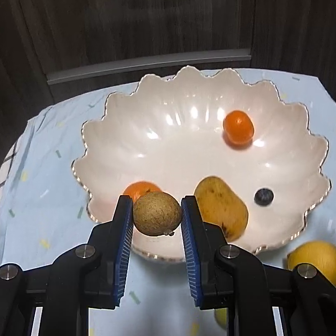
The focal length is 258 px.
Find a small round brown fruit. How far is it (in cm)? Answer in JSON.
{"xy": [158, 214], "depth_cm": 11.1}
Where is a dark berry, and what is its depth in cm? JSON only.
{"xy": [263, 196], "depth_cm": 26.7}
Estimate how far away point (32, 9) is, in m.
0.529
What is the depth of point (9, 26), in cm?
54.9
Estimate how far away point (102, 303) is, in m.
0.063
